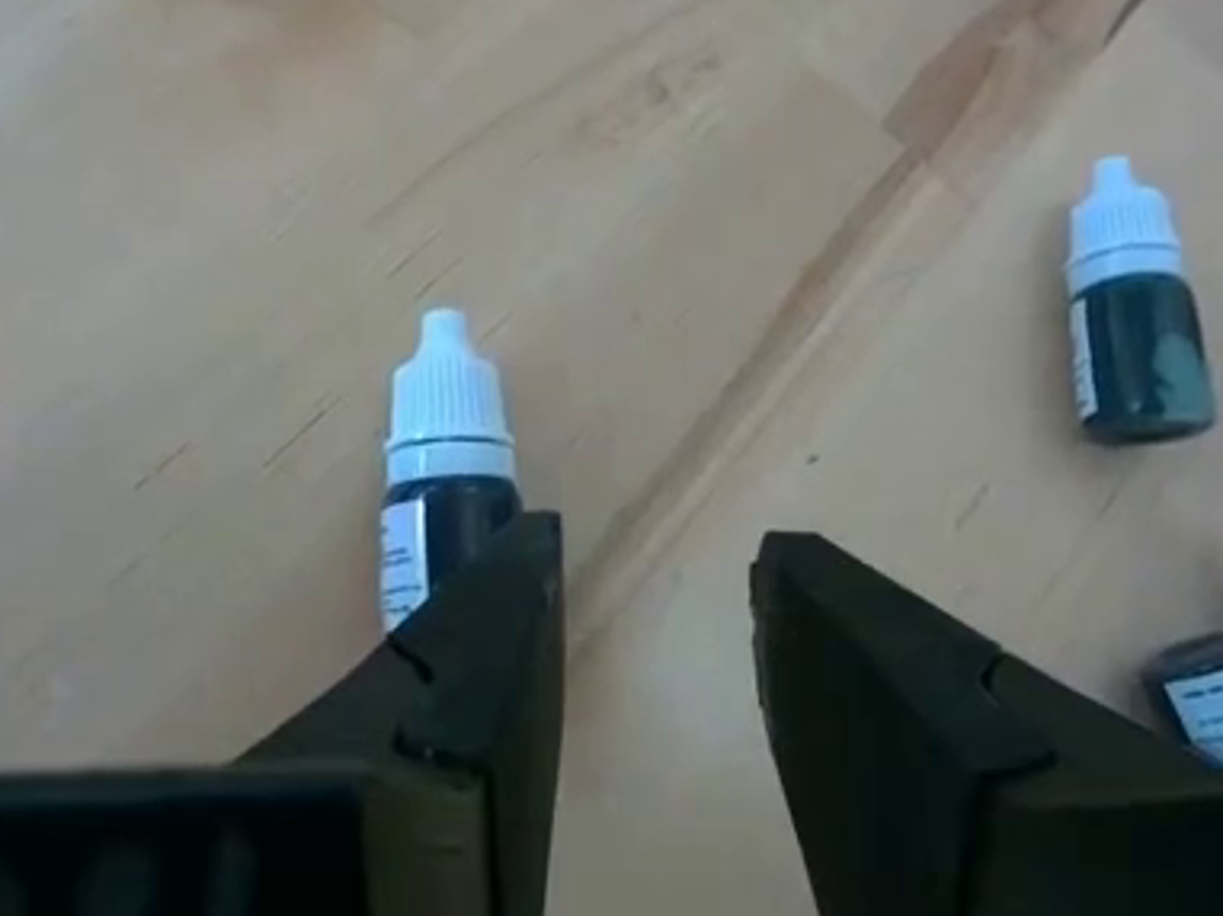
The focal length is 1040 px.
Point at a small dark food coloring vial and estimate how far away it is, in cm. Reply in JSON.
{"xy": [449, 501], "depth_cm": 13.3}
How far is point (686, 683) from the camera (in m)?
0.15
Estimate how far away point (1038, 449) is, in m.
0.17
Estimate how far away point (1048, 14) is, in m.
0.20
